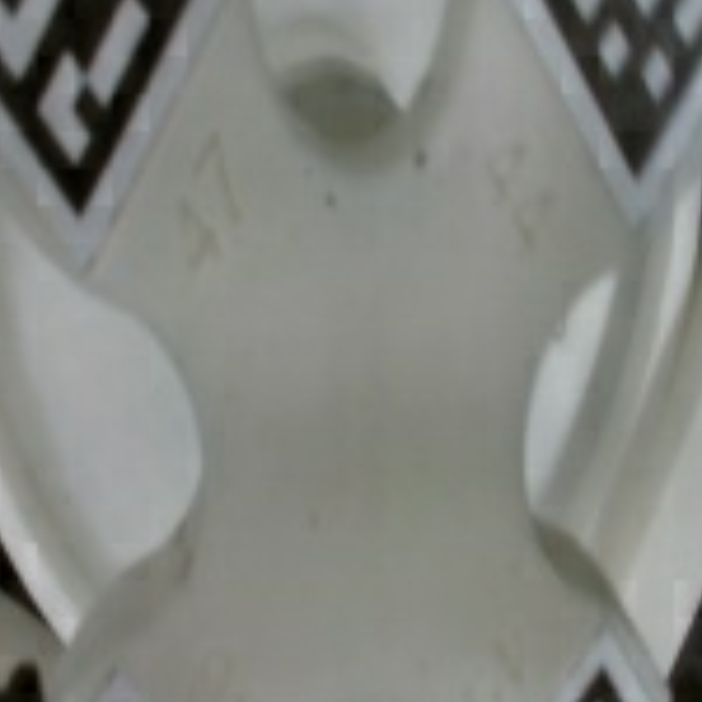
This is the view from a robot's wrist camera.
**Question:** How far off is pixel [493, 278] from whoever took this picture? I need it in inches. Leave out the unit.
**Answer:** 3.6

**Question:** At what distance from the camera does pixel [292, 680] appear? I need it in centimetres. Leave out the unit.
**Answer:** 9.7

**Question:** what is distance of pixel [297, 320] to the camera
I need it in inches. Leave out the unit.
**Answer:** 3.5

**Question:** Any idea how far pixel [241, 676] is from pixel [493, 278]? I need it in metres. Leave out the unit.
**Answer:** 0.043

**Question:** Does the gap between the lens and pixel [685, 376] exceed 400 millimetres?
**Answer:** No.

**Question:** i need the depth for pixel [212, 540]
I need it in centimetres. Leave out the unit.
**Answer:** 9.2

